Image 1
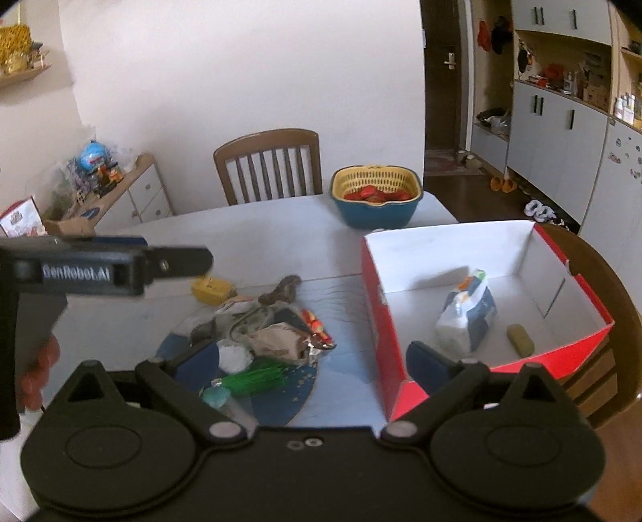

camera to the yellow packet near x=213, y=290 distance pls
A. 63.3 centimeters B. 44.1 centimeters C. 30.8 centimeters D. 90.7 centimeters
B. 44.1 centimeters
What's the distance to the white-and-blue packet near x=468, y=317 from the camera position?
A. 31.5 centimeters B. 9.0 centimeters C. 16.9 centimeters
A. 31.5 centimeters
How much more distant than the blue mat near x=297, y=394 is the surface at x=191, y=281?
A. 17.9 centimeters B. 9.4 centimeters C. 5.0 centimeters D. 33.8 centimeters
A. 17.9 centimeters
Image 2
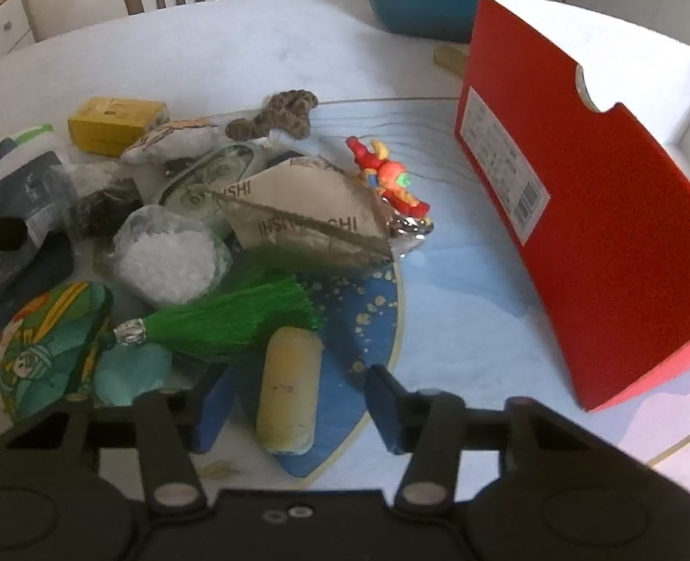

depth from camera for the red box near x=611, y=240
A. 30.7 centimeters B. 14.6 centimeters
B. 14.6 centimeters
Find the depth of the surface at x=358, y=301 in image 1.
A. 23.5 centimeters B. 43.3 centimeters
B. 43.3 centimeters
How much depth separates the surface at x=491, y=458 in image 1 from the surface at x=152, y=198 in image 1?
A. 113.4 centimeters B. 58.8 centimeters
A. 113.4 centimeters
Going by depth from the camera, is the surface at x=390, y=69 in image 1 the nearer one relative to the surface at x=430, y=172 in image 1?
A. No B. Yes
B. Yes
